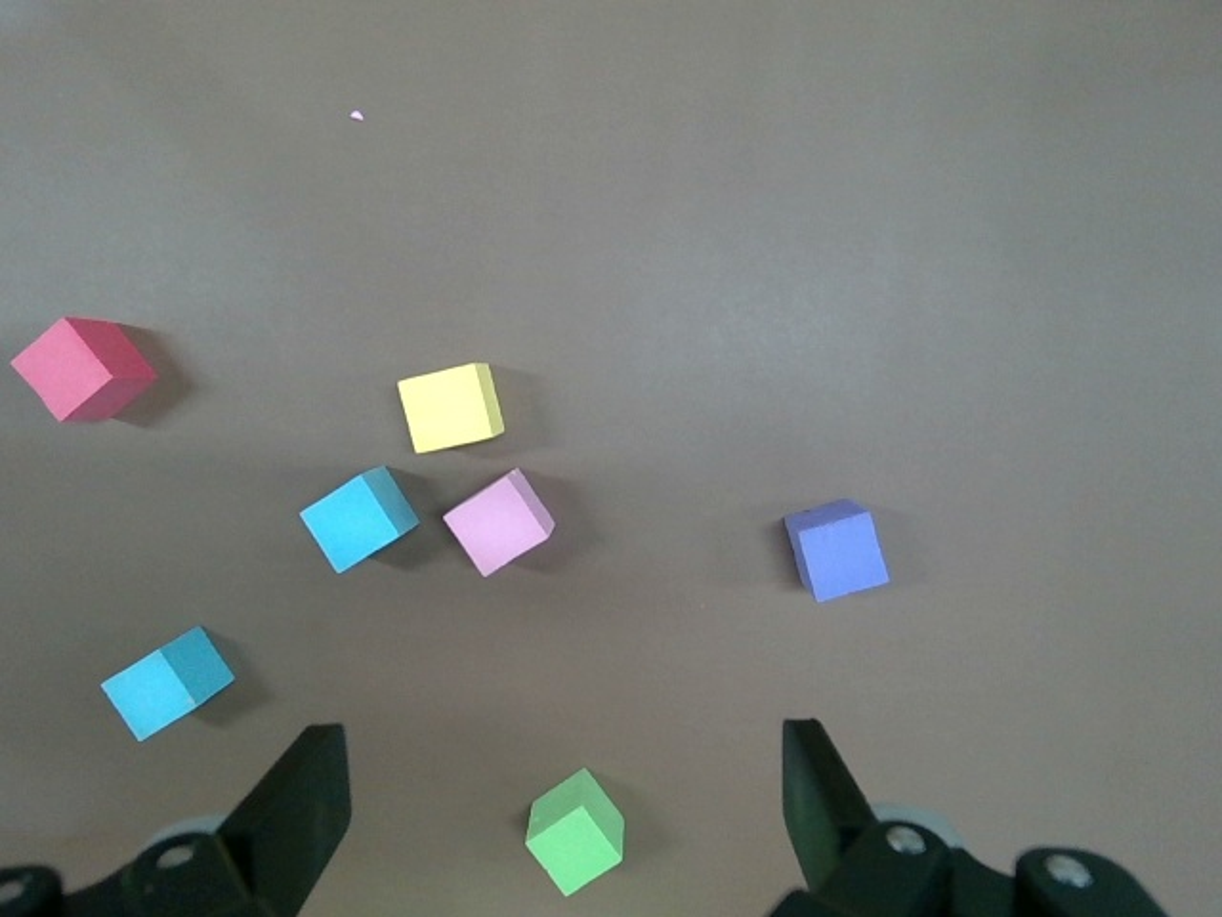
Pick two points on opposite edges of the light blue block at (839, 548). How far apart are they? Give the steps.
Physical size ≈ 6.3 cm
Edges: (797, 561), (876, 537)
Size in the image = √((876 - 797)² + (561 - 537)²) = 83 px
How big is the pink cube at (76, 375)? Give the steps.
Physical size ≈ 8.2 cm
Edges: (45, 403), (124, 334)
Size in the image = √((124 - 45)² + (403 - 334)²) = 105 px
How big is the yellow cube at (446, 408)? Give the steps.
Physical size ≈ 6.9 cm
Edges: (407, 418), (494, 397)
Size in the image = √((494 - 407)² + (418 - 397)²) = 89 px
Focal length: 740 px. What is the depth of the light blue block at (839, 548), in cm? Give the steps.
Distance = focal length × physical size / size in the image = 740 × 6.3 / 83 = 56.2 cm
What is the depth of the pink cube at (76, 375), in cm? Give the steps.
Distance = focal length × physical size / size in the image = 740 × 8.2 / 105 = 57.8 cm
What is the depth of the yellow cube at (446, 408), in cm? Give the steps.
Distance = focal length × physical size / size in the image = 740 × 6.9 / 89 = 57.4 cm
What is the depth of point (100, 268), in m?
0.63
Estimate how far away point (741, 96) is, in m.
0.59
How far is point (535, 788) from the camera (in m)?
0.67
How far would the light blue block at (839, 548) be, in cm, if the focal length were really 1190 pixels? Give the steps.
Distance = focal length × physical size / size in the image = 1190 × 6.3 / 83 = 90.3 cm
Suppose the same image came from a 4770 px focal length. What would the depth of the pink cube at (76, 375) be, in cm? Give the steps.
Distance = focal length × physical size / size in the image = 4770 × 8.2 / 105 = 372.5 cm
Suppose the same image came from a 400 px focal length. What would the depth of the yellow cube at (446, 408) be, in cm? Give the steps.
Distance = focal length × physical size / size in the image = 400 × 6.9 / 89 = 31.0 cm
